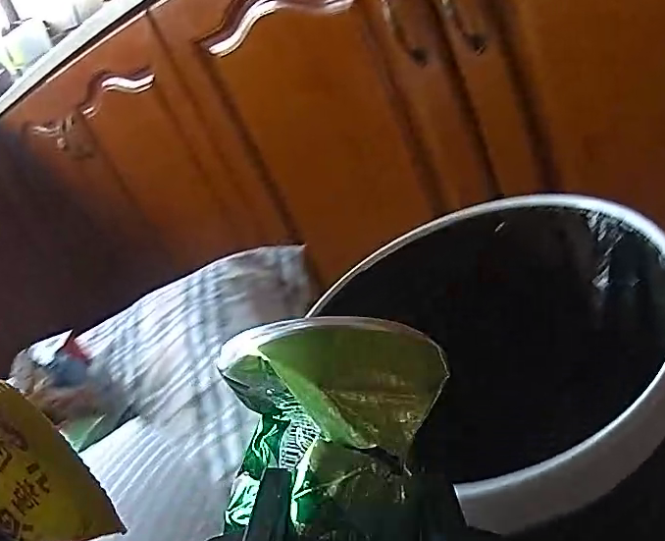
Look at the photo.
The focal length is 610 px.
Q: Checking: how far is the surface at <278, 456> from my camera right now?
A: 4.7 in
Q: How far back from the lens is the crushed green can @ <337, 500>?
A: 3.8 in
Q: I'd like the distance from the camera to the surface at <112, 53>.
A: 38.1 in
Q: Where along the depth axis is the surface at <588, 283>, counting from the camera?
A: 12.6 in
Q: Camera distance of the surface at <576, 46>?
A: 21.1 in
